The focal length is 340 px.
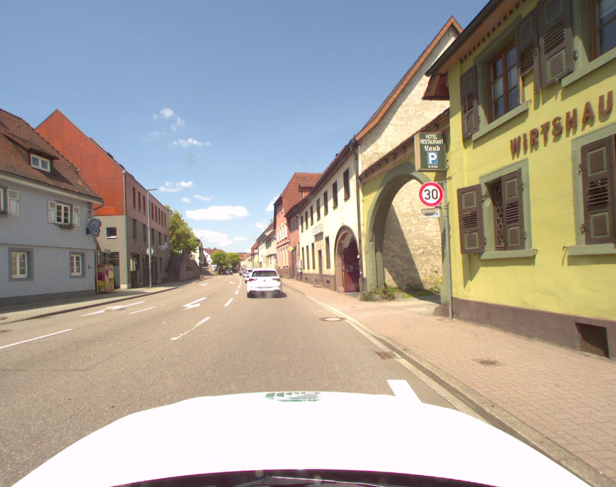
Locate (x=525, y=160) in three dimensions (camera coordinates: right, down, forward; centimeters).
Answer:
(372, -139, 618)

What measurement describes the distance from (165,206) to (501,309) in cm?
5091

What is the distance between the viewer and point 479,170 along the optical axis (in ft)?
24.2

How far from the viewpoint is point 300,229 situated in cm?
2909

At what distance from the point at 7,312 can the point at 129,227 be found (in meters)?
15.7

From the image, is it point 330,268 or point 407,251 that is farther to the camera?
point 330,268

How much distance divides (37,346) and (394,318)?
8120 millimetres

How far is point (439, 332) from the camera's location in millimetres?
6608

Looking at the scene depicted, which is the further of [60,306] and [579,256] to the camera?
[60,306]

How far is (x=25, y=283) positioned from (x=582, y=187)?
20130 mm

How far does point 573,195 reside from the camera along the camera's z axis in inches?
209

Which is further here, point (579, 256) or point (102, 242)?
point (102, 242)

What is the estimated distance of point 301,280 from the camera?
29.3 m

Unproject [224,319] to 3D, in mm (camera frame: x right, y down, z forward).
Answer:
(-2437, 2152, 9462)

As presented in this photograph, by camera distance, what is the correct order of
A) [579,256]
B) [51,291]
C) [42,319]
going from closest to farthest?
[579,256] < [42,319] < [51,291]

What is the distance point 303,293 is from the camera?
60.7 ft

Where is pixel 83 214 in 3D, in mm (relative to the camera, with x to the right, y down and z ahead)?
(-13091, -1674, 18986)

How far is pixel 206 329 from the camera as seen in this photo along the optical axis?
25.6ft

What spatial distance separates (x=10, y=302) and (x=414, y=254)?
1781cm

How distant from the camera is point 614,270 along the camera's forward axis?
15.5 feet

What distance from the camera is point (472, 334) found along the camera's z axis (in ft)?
20.8

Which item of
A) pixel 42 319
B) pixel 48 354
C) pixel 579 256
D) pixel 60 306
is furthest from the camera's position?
pixel 60 306

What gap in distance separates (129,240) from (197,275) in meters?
32.1
